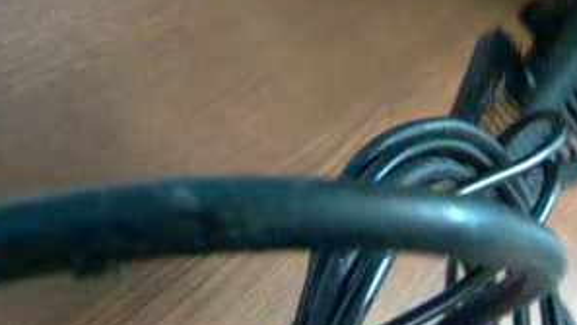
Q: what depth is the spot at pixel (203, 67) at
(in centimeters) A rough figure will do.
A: About 48 cm.
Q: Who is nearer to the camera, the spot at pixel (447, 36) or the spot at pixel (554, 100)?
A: the spot at pixel (554, 100)
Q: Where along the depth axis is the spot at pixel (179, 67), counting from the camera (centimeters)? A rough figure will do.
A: About 47 cm.
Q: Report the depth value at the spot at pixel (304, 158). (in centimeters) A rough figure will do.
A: The depth is 46 cm.
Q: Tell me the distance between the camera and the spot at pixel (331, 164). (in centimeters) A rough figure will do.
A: Maybe 47 cm.
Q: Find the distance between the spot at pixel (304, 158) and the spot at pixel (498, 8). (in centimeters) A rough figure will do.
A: I'd say 46 cm.
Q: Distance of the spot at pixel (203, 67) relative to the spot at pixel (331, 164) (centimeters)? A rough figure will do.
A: Around 12 cm, point to point.
